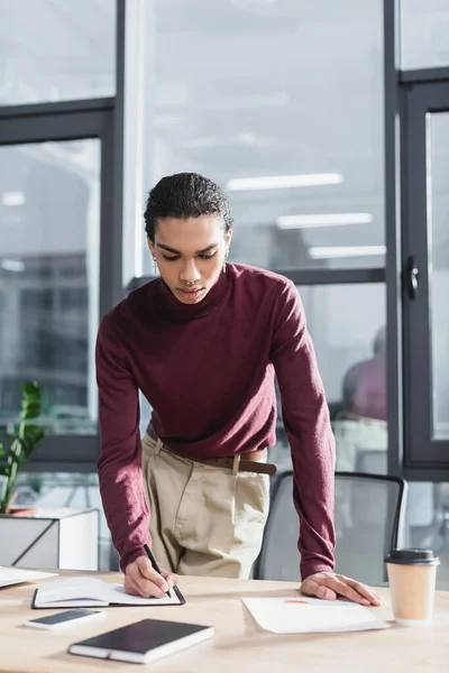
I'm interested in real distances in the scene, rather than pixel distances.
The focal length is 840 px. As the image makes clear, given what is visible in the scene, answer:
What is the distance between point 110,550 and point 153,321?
4.77 ft

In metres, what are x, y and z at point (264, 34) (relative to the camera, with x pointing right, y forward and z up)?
(0.15, 3.08, 1.10)

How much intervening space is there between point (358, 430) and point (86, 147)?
1.49m

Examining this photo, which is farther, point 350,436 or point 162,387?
point 350,436

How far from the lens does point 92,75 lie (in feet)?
10.6

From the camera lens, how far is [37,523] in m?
2.61

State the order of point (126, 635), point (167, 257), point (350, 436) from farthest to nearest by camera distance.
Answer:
point (350, 436) → point (167, 257) → point (126, 635)

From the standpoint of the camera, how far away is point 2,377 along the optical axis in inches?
130

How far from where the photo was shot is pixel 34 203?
3.31 m

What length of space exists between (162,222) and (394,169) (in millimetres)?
1466

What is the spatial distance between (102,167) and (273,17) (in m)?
0.83

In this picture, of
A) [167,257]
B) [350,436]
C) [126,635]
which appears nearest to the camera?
[126,635]

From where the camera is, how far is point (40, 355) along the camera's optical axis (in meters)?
3.25

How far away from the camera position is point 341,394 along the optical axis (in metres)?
2.89

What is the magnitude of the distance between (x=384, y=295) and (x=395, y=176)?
403 mm

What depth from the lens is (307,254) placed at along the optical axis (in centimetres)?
295

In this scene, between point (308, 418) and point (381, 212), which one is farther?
point (381, 212)

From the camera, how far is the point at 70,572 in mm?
1673

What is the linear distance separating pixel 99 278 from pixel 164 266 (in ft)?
5.21

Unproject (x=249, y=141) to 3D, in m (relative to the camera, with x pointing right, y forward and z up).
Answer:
(0.09, 3.06, 0.71)

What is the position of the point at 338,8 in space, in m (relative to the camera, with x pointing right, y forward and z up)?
(0.41, 3.01, 1.17)

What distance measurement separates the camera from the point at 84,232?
3.23 m

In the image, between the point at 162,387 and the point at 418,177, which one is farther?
the point at 418,177
